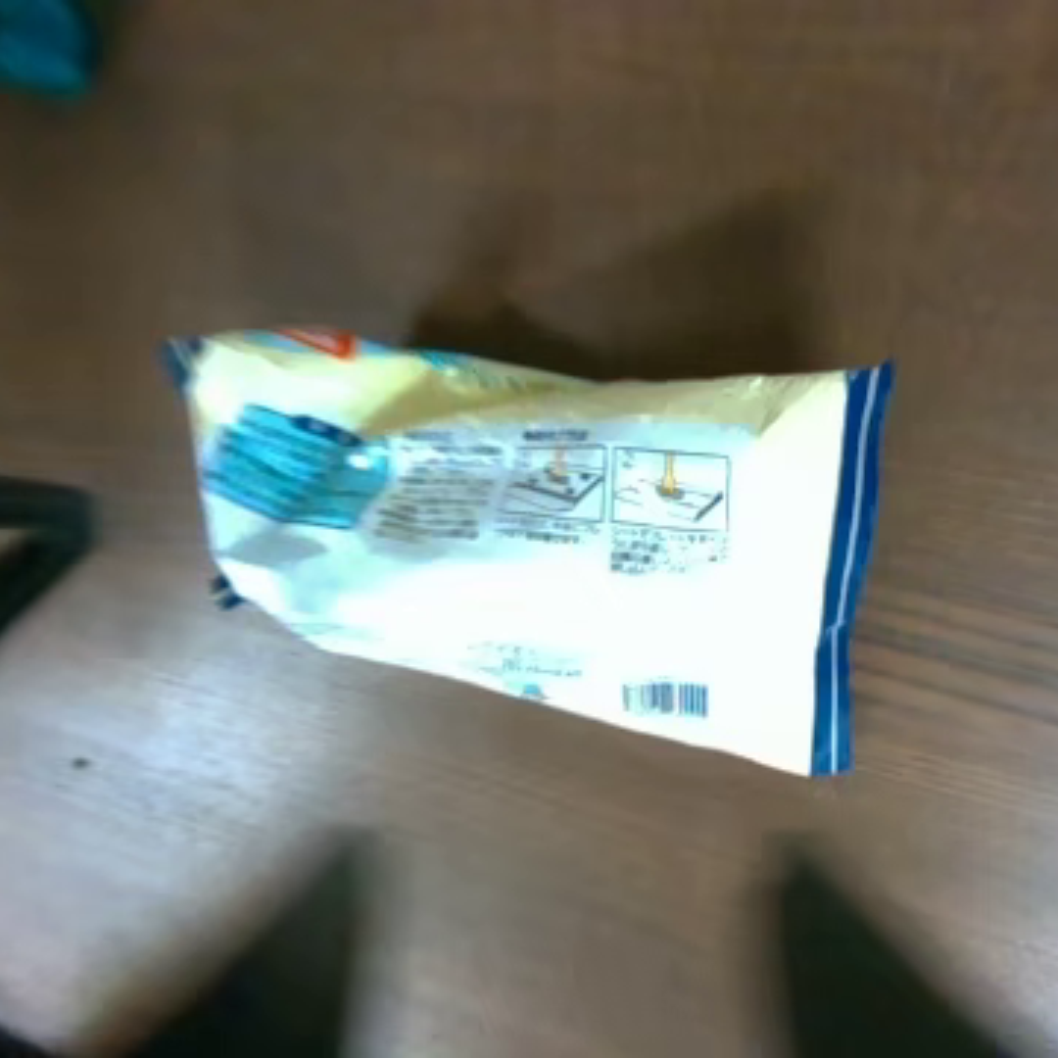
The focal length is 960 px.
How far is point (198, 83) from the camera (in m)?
0.328
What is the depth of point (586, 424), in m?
0.249
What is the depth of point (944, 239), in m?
0.252
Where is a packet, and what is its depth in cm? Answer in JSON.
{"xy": [577, 542], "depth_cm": 24.8}
